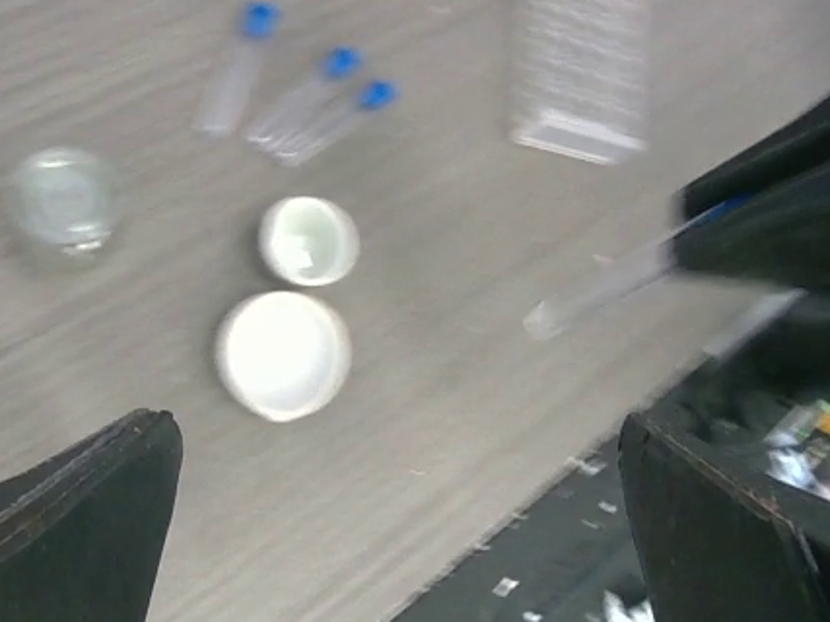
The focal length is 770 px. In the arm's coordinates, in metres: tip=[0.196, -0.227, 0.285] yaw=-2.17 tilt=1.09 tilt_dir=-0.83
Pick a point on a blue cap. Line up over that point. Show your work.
Blue cap: at (343, 61)
Where the gripper would land: (192, 448)
Offset right in the picture: about 0.071 m
Offset up in the picture: about 0.222 m
Picture right, in the arm's axes = (cos(yaw), sin(yaw)) = (cos(-2.17), sin(-2.17)) = (-0.564, -0.826)
Picture up, in the arm's axes = (-sin(yaw), cos(yaw)) = (0.826, -0.564)
Move = offset right * picture right + offset up * picture up = 0.071 * (-0.564, -0.826) + 0.222 * (0.826, -0.564) = (0.143, -0.184) m
Goal = tip + move = (0.196, -0.227) + (0.143, -0.184) = (0.339, -0.411) m
Length of the move = sqrt(0.143^2 + (-0.184)^2) = 0.233 m
Lined up before the move (within 0.02 m)? 0.233 >= 0.02, so no
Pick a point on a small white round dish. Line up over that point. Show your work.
Small white round dish: at (282, 343)
Where the gripper would land: (192, 448)
Offset right in the picture: about 0.041 m
Offset up in the picture: about 0.055 m
Picture right, in the arm's axes = (cos(yaw), sin(yaw)) = (cos(-2.17), sin(-2.17)) = (-0.564, -0.826)
Picture up, in the arm's axes = (-sin(yaw), cos(yaw)) = (0.826, -0.564)
Move = offset right * picture right + offset up * picture up = 0.041 * (-0.564, -0.826) + 0.055 * (0.826, -0.564) = (0.022, -0.065) m
Goal = tip + move = (0.196, -0.227) + (0.022, -0.065) = (0.218, -0.292) m
Length of the move = sqrt(0.022^2 + (-0.065)^2) = 0.069 m
Lined up before the move (within 0.02 m)? 0.069 >= 0.02, so no
